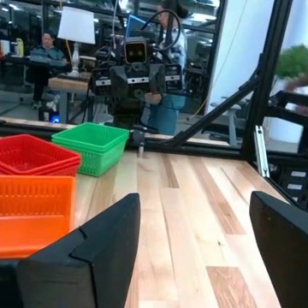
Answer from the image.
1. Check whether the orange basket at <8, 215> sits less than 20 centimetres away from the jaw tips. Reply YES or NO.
NO
